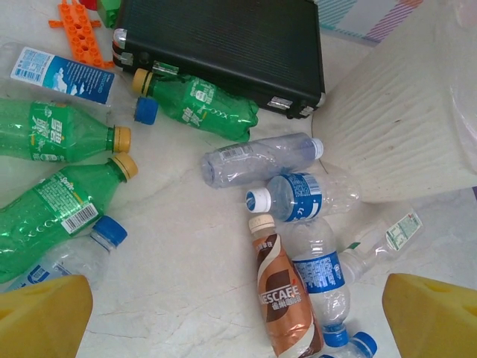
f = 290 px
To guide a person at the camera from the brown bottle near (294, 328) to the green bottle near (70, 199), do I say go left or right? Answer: left
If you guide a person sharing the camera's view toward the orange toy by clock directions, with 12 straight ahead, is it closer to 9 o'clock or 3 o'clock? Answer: 9 o'clock
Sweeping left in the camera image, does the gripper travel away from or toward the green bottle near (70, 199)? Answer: toward
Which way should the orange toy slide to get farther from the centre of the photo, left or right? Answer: left
